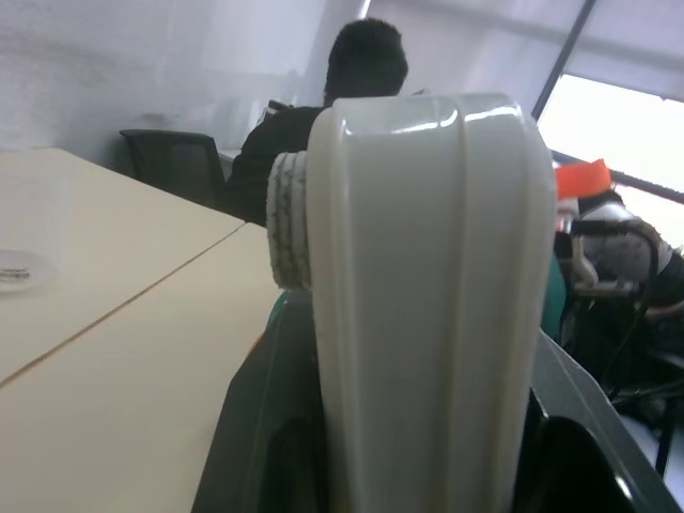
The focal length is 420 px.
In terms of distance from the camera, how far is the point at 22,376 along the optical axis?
307mm

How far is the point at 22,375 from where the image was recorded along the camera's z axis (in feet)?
1.009

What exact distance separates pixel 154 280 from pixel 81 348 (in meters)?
0.134

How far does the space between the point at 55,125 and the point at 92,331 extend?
2.241 feet

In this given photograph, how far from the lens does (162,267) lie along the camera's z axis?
50.3cm

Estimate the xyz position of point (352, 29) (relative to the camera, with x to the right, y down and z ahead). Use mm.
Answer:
(24, -500, 917)

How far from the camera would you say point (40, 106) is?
2.664 ft

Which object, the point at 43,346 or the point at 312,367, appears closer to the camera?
the point at 312,367

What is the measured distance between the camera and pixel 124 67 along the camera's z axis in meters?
0.923

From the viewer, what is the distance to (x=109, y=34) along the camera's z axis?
861mm

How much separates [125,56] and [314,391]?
1075 millimetres

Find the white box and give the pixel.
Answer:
(428, 311)

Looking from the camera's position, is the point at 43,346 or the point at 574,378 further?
the point at 43,346

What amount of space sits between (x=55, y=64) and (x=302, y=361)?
3.267 ft

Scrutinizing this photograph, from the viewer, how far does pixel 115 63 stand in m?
0.901

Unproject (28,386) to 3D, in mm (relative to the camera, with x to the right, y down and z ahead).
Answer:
(-226, 93, 301)

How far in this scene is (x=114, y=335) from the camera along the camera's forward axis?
0.380m
